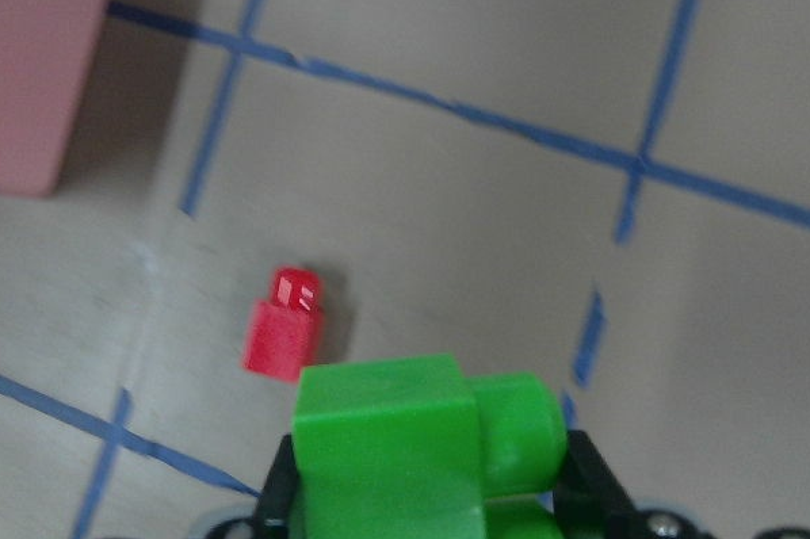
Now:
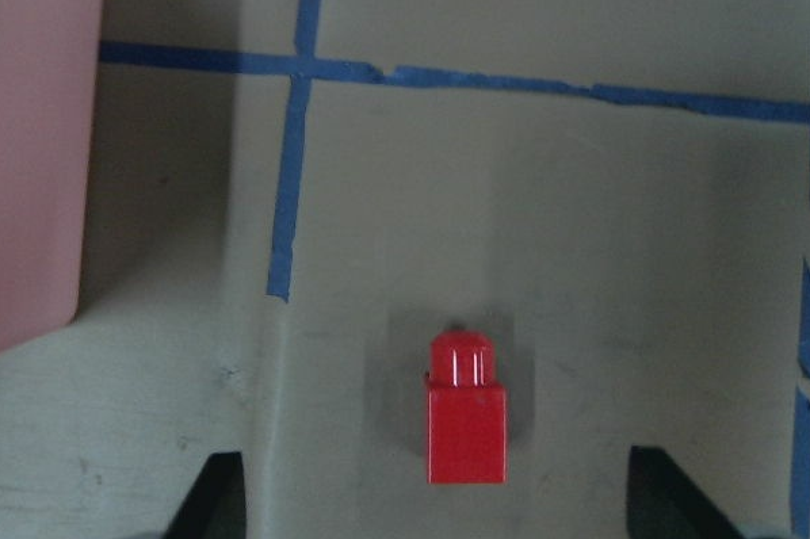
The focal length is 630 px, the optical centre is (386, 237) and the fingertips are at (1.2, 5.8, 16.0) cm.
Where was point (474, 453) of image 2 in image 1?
[280, 356]
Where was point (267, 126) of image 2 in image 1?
[205, 84]
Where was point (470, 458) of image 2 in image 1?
[276, 359]
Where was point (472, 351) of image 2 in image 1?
[301, 283]
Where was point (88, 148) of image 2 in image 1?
[81, 70]
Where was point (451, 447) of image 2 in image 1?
[265, 347]
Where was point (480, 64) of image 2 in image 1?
[367, 66]
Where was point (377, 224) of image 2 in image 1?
[267, 175]
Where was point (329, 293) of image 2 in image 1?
[222, 219]
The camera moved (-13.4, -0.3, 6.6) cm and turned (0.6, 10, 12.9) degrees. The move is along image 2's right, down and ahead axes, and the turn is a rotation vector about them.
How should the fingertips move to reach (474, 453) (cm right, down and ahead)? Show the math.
In image 1: (280, 356)
Lens distortion: small
Corrected for the turn = (280, 356) rotated by (-0.6, -10, -12.9) degrees = (195, 402)
Shift in x = 195 - 474 = -279 px
Pixels from centre = 195 - 386 = -191 px
Depth = (focal length * move right - pixels from centre * move ahead) / shift = (630 * (-13.4) - (-191) * 6.6) / (-279) = (-8442 - (-1260.6)) / (-279) = -7181.4 / (-279) = 25.7 cm
Right of the camera = (x - centre x) * depth / focal length = (474 - 386) * 25.7 / 630 = 3.6 cm
Down from the camera = (y - centre y) * depth / focal length = (453 - 237) * 25.7 / 630 = 8.8 cm
From the fingertips = (right, down, depth) - fingertips = (3.6, 8.8, 25.7) - (1.2, 5.8, 16.0) = (2.4, 3.0, 9.7) cm
Between the fingers? no
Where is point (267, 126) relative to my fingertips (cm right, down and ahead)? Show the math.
In image 1: (205, 84)
Lens distortion: small
Corrected for the turn = (205, 84) rotated by (-0.6, -10, -12.9) degrees = (48, 140)
Shift in x = 48 - 267 = -219 px
Pixels from centre = 48 - 386 = -338 px
Depth = (focal length * move right - pixels from centre * move ahead) / shift = (630 * (-13.4) - (-338) * 6.6) / (-219) = (-8442 - (-2230.8)) / (-219) = -6211.2 / (-219) = 28.4 cm
Right of the camera = (x - centre x) * depth / focal length = (267 - 386) * 28.4 / 630 = -5.4 cm
Down from the camera = (y - centre y) * depth / focal length = (126 - 237) * 28.4 / 630 = -5.0 cm
From the fingertips = (right, down, depth) - fingertips = (-5.4, -5.0, 28.4) - (1.2, 5.8, 16.0) = (-6.6, -10.8, 12.4) cm
Between the fingers? no
